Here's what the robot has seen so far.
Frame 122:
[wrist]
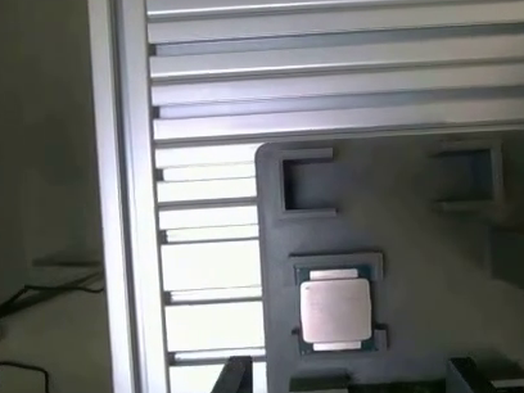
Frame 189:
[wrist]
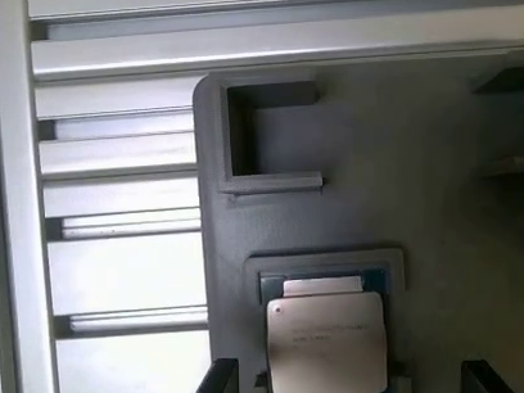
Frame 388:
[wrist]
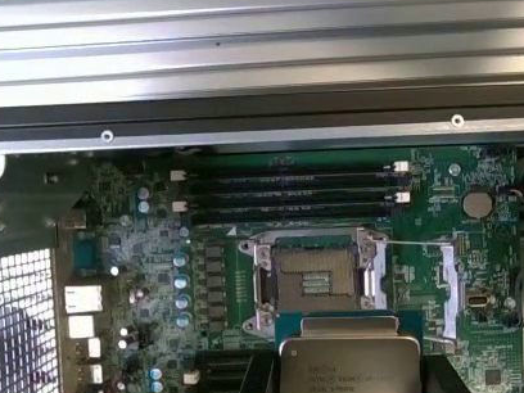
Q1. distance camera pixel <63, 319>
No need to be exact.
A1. 332 mm or so.

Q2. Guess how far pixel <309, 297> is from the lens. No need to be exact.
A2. Around 344 mm.

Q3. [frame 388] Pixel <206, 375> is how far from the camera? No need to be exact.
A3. Around 346 mm.

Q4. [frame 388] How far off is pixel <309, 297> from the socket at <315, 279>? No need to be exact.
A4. Close to 13 mm.

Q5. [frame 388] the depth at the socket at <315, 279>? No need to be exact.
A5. About 343 mm.

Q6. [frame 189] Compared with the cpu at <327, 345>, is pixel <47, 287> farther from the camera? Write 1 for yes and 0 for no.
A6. 1

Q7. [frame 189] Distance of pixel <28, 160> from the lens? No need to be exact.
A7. The camera is 211 mm from pixel <28, 160>.

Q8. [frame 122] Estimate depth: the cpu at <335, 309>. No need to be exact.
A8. I'd estimate 295 mm.

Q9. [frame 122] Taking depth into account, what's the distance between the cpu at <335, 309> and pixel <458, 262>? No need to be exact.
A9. Around 83 mm, point to point.

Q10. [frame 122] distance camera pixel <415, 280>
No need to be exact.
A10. Roughly 305 mm.

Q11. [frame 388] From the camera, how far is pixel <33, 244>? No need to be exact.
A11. Pixel <33, 244> sits about 293 mm away.

